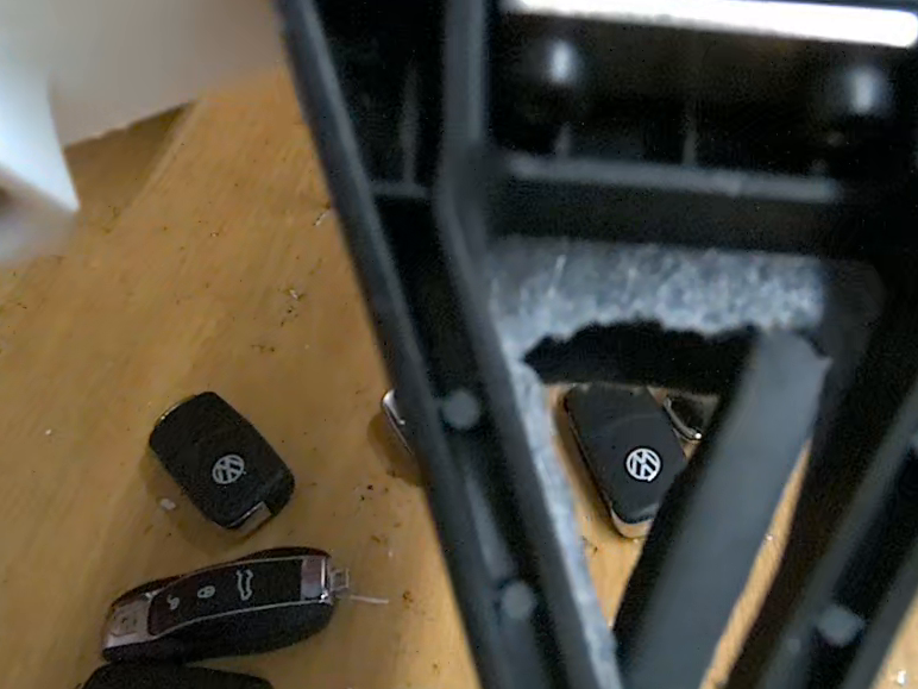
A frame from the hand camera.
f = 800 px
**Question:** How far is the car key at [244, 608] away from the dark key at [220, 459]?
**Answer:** The 3D distance between the car key at [244, 608] and the dark key at [220, 459] comes to 6.3 cm.

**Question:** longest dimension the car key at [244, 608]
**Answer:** Judging from the image, the car key at [244, 608] is about 8.1 cm long.

